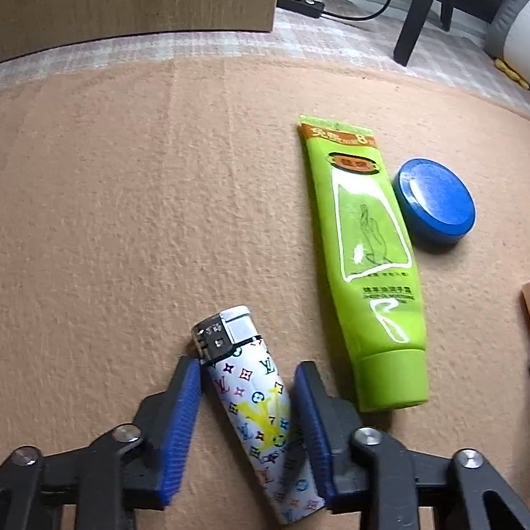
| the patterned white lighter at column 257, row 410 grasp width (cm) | 2 |
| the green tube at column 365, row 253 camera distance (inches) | 5 |
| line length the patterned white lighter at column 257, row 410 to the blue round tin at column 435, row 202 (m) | 0.13 |
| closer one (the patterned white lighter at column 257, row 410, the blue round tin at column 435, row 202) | patterned white lighter |
